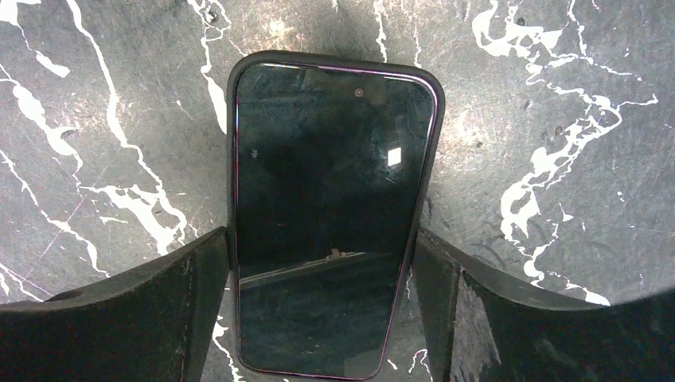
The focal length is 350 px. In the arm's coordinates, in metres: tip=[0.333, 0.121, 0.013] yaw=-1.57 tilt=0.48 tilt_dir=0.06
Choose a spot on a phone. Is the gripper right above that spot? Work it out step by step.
Phone: at (333, 123)
Going straight down, the gripper lands at: (319, 235)
Offset right in the image ≈ 0.007 m
Offset up in the image ≈ 0.051 m
Image right, in the arm's axes = (cos(yaw), sin(yaw)) = (cos(-1.57), sin(-1.57)) = (0.001, -1.000)
Image up, in the arm's axes = (-sin(yaw), cos(yaw)) = (1.000, 0.001)
Move = offset right × image right + offset up × image up = 0.007 × (0.001, -1.000) + 0.051 × (1.000, 0.001) = (0.051, -0.007) m
Goal = tip + move = (0.333, 0.121) + (0.051, -0.007) = (0.384, 0.114) m
Length of the move = √(0.051² + (-0.007)²) = 0.051 m
Lined up (within 0.02 m)? 0.051 ≥ 0.02, so no
